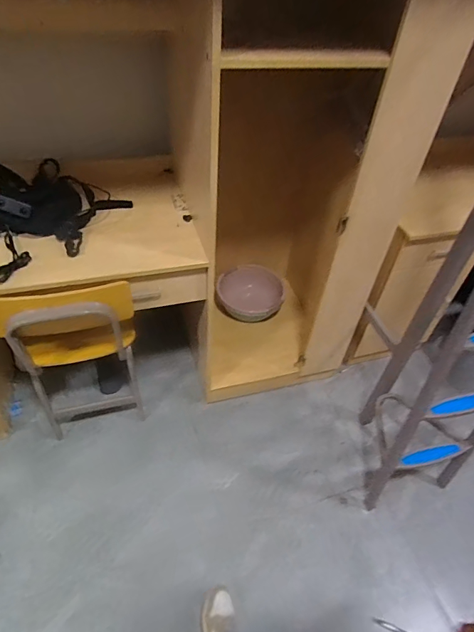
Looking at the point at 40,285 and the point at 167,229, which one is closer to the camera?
the point at 40,285

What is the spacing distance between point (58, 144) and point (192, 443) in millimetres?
1204

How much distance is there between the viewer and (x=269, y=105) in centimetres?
159.4

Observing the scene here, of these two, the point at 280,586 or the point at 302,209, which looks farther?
the point at 302,209

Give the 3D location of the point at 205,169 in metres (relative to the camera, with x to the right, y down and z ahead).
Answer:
(-0.077, -0.354, 0.961)

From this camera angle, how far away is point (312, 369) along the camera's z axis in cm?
155.9

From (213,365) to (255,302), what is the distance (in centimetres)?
36.4

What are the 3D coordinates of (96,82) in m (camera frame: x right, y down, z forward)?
(-0.482, -0.800, 1.364)

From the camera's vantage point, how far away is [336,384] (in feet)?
5.468

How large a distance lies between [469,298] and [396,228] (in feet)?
1.702

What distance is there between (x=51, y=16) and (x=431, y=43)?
3.637 ft

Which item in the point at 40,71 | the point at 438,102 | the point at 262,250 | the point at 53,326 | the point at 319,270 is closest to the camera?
the point at 438,102

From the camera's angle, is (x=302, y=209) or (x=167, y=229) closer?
(x=167, y=229)

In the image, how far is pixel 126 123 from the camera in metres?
1.445

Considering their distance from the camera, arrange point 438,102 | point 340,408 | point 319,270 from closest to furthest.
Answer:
point 438,102, point 340,408, point 319,270

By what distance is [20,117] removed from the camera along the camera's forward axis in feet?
4.545

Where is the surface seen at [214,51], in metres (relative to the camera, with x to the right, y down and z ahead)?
(-0.043, -0.510, 0.767)

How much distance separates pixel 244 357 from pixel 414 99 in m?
1.046

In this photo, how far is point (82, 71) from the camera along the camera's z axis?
133.5cm

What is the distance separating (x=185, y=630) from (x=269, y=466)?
53.4 centimetres

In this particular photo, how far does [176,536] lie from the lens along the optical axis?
1286mm

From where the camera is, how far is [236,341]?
1.628m

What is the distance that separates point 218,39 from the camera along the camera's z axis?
751 millimetres
